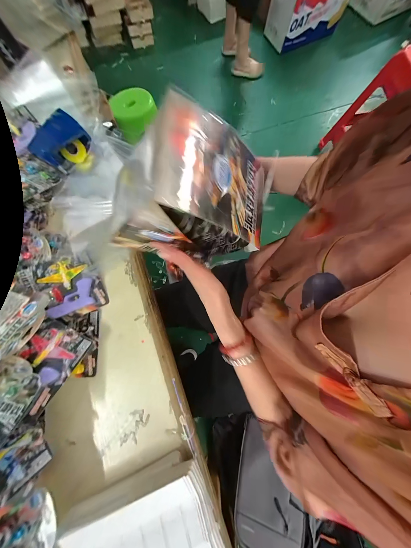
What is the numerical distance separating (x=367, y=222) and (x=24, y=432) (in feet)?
1.914

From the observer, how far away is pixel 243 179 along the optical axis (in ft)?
0.867

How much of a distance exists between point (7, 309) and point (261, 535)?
112.5 centimetres

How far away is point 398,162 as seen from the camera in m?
0.145

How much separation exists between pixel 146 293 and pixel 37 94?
0.637 meters

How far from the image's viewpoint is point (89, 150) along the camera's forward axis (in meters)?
0.472

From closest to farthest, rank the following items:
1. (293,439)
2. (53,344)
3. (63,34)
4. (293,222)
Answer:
(293,439) → (53,344) → (63,34) → (293,222)

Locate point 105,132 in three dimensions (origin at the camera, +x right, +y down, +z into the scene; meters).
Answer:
(-0.282, -0.401, 0.491)

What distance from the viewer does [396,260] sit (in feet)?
0.426

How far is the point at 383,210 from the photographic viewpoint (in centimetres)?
15.1

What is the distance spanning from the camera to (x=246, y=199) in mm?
268

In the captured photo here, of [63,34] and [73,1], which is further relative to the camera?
[73,1]

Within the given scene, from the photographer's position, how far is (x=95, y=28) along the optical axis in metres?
1.393

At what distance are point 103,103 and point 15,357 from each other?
2.956 ft

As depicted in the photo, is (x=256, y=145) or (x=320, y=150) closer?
(x=320, y=150)

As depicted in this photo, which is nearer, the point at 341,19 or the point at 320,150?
the point at 320,150

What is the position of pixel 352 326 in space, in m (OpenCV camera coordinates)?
(0.138, 0.049, 0.163)

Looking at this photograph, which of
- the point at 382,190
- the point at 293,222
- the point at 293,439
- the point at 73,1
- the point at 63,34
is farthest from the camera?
the point at 73,1

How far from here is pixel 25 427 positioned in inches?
11.99

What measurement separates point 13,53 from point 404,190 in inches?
37.88

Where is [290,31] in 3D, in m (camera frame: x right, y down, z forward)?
(0.612, -1.745, 1.247)

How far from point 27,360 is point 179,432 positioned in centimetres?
31.6

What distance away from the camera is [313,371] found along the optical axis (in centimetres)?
17.5
